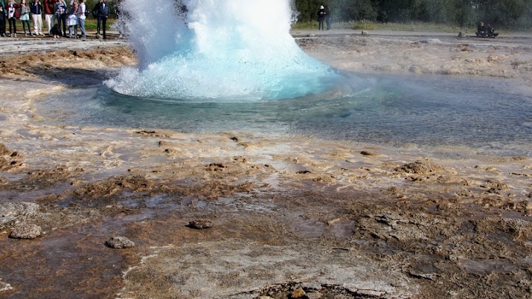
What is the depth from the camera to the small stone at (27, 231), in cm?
544.1
